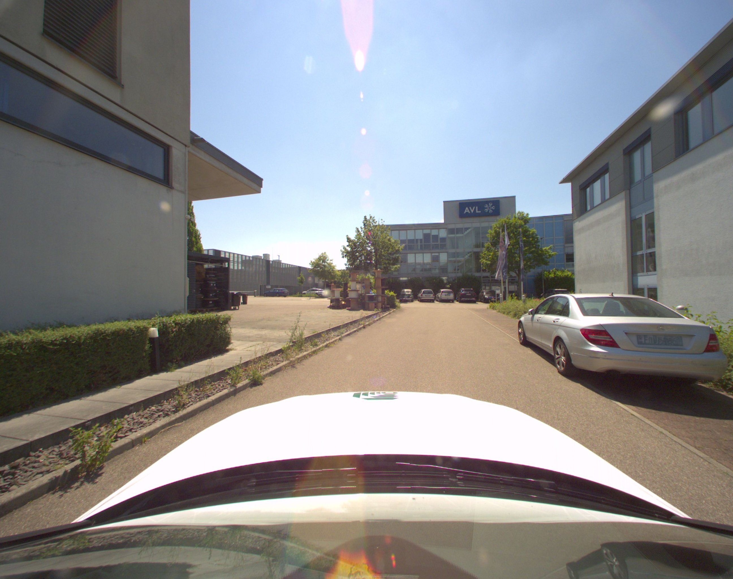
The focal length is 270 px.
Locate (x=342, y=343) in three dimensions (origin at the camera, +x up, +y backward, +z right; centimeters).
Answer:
(-164, -811, -85)

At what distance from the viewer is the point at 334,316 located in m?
14.5

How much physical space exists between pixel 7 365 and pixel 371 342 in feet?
22.1

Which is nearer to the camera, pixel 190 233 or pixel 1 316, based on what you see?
pixel 1 316

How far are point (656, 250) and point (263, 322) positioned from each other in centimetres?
1678

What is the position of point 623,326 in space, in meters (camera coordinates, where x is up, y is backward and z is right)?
(-0.56, -3.99, 3.66)

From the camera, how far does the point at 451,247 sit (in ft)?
143

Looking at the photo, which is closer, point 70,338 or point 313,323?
point 70,338

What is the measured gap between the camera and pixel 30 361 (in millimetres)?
3129

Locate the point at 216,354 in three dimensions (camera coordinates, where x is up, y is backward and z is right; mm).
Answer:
(-1404, -5902, -3339)

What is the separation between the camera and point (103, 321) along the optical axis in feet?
15.9

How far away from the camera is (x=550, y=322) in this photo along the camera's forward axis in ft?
17.9

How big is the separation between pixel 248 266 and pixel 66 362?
64.5 meters

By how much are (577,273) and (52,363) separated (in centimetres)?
2339

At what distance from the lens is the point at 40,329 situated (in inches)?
160

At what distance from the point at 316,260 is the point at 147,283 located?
36.9 metres

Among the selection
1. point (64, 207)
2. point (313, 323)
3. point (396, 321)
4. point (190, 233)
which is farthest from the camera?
point (396, 321)

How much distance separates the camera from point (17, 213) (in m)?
3.87

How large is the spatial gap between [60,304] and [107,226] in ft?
4.97

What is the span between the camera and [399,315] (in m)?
16.5

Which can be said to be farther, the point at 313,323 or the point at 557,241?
the point at 557,241

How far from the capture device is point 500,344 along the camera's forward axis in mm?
7563

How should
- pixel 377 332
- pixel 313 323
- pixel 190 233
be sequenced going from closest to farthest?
pixel 190 233
pixel 377 332
pixel 313 323
